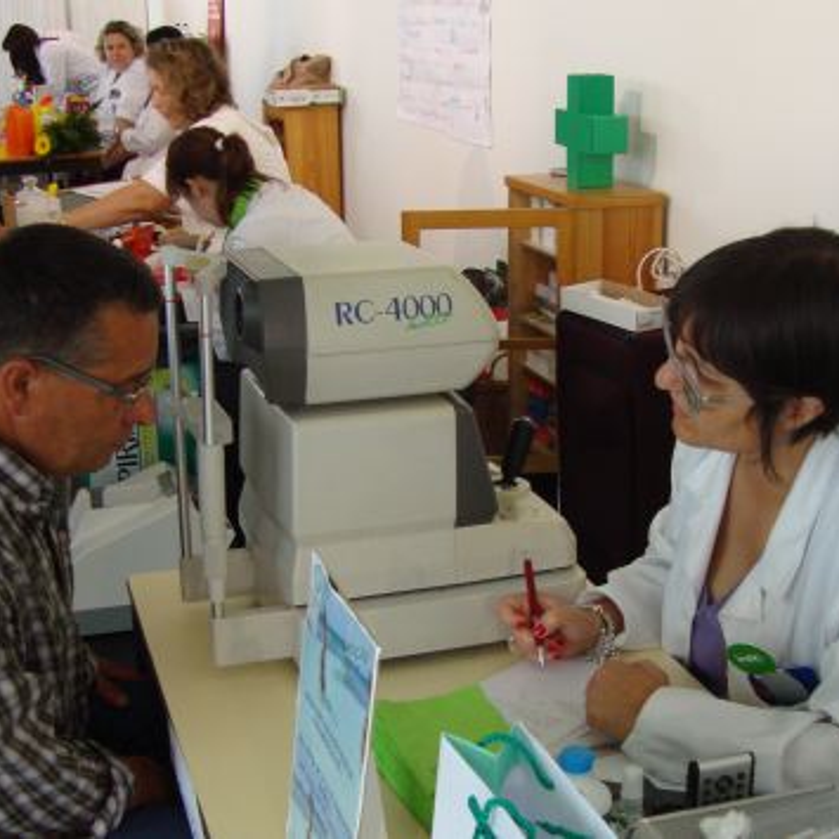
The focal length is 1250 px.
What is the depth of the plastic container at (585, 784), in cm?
111.0
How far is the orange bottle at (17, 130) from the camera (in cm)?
543.8
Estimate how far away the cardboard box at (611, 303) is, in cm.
267.3
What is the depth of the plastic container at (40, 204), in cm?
399.4
